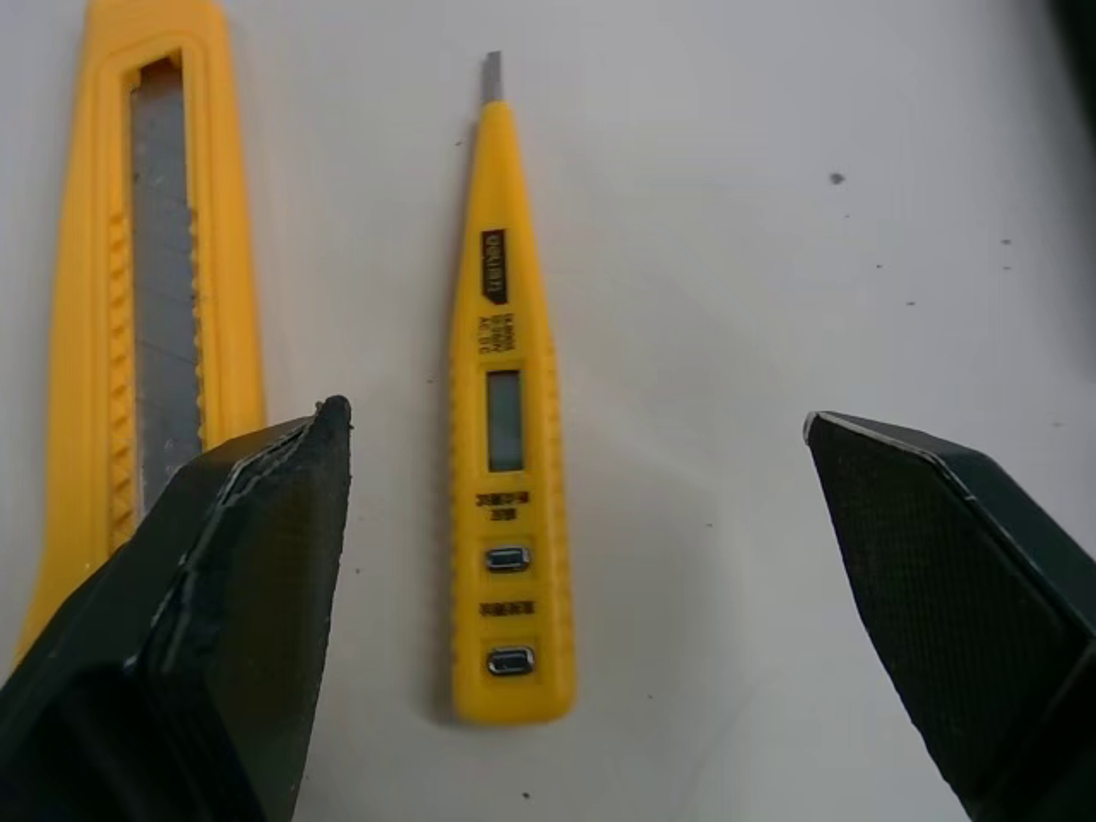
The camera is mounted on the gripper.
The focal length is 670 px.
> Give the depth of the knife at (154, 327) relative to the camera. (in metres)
0.118
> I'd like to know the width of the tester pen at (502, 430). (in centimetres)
1.8
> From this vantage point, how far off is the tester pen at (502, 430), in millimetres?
111
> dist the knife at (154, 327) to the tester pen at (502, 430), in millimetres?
65
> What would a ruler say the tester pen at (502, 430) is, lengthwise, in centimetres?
11.2
